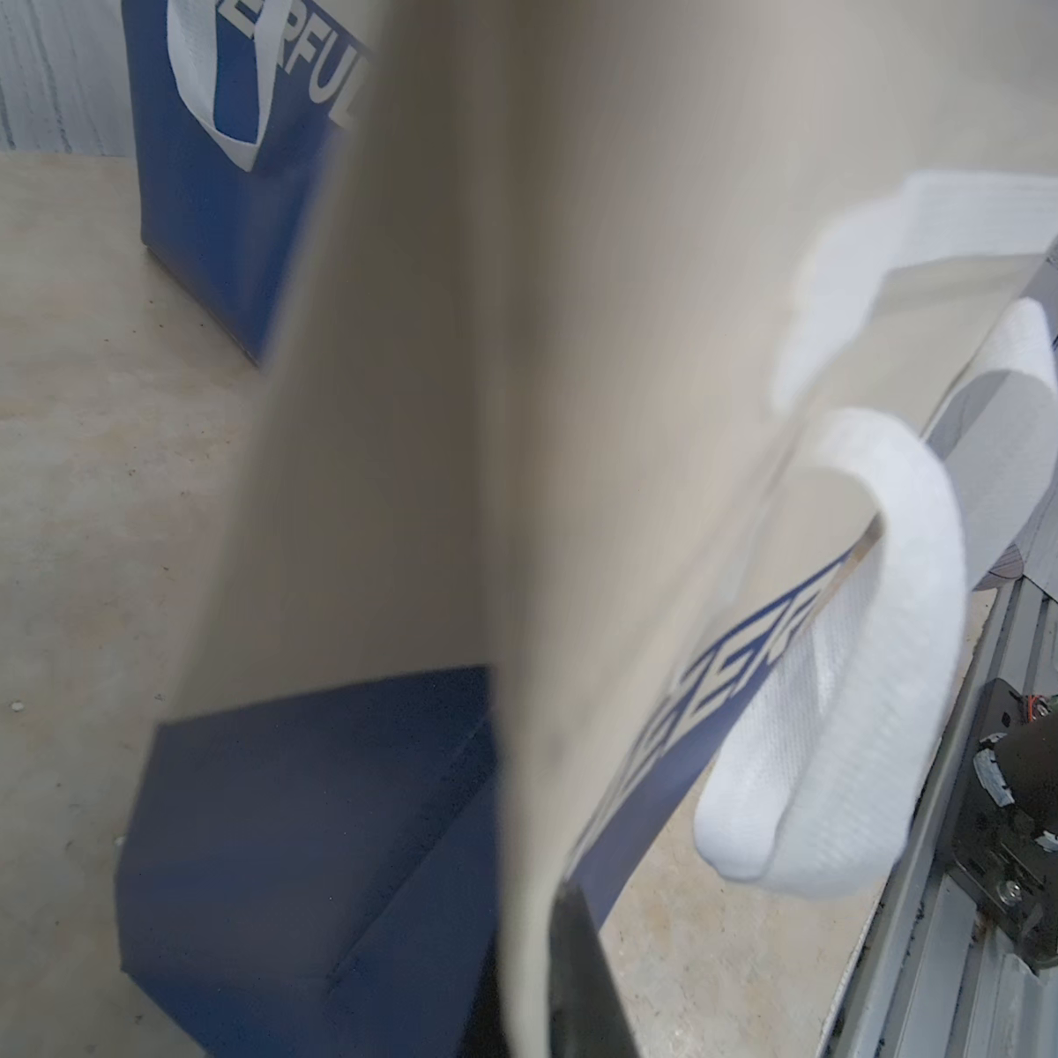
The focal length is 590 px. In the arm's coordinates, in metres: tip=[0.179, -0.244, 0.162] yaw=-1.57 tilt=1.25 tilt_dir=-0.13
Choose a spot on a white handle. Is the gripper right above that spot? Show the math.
White handle: at (197, 90)
Going straight down, the gripper lands at: (363, 1029)
Gap right in the picture ≈ -0.159 m
Gap up in the picture ≈ 0.311 m
Picture right, in the arm's axes = (cos(yaw), sin(yaw)) = (cos(-1.57), sin(-1.57)) = (0.001, -1.000)
Picture up, in the arm's axes = (-sin(yaw), cos(yaw)) = (1.000, 0.001)
Move = gap right * picture right + gap up * picture up = -0.159 * (0.001, -1.000) + 0.311 * (1.000, 0.001) = (0.311, 0.159) m
Target = tip + move = (0.179, -0.244) + (0.311, 0.159) = (0.490, -0.085) m
Distance to move = sqrt(0.311^2 + 0.159^2) = 0.349 m
Lined up (within 0.02 m)? 0.349 >= 0.02, so no
